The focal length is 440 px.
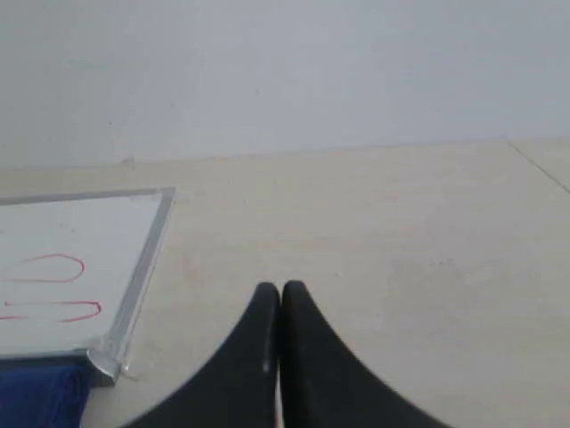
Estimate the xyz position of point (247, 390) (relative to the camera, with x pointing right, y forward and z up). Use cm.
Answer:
(-0.6, 6.9, -3.0)

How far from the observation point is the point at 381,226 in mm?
502

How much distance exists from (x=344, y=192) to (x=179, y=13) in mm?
321

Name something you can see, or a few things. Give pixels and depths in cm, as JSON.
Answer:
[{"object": "whiteboard", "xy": [80, 241], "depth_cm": 50.8}]

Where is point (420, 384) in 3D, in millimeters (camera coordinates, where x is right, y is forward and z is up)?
(99, 319, -136)

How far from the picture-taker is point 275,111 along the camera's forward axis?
659 millimetres

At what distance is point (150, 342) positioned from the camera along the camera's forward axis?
0.368 meters

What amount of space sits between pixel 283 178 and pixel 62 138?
0.342m

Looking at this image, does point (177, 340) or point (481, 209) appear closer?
point (177, 340)

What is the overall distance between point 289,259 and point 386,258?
0.098 metres

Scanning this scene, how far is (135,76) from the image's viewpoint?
62.5 cm

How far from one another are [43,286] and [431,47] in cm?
56.6

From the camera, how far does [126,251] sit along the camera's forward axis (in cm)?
48.3

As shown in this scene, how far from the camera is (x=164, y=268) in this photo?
0.455 metres

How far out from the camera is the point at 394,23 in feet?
1.974

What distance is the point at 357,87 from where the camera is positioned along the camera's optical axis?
646 mm

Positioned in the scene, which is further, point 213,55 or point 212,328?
point 213,55
